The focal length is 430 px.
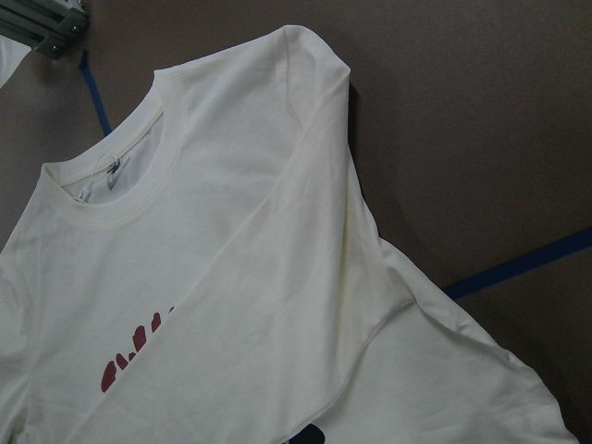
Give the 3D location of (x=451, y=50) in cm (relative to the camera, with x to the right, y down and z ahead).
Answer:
(10.3, -11.4, 28.6)

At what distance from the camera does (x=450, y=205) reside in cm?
28.2

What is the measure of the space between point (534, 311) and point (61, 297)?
0.43m

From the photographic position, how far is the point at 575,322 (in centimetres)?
24.9

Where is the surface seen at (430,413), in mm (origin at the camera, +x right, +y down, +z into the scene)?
(87, 126, 278)

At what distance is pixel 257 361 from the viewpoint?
332 millimetres

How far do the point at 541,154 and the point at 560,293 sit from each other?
0.09 meters

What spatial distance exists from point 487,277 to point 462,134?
94 millimetres

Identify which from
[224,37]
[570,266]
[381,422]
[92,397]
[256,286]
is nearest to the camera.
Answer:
[570,266]

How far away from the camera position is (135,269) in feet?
1.30

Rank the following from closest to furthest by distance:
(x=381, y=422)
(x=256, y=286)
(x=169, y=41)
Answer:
1. (x=381, y=422)
2. (x=256, y=286)
3. (x=169, y=41)

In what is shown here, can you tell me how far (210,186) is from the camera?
36.5cm

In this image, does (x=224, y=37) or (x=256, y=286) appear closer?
(x=256, y=286)

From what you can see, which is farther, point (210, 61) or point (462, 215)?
point (210, 61)

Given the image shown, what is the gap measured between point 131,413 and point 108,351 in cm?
6.2

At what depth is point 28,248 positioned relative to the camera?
0.47 m

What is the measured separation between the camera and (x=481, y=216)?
27.4 cm

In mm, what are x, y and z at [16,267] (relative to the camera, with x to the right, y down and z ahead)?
(-311, 52, 472)

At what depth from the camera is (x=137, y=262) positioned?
0.40m

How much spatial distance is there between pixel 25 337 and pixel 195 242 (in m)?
0.25

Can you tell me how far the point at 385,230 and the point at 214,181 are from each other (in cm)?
15.2

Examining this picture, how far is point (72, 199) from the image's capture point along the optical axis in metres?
0.44

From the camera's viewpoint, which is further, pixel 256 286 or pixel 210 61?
pixel 210 61
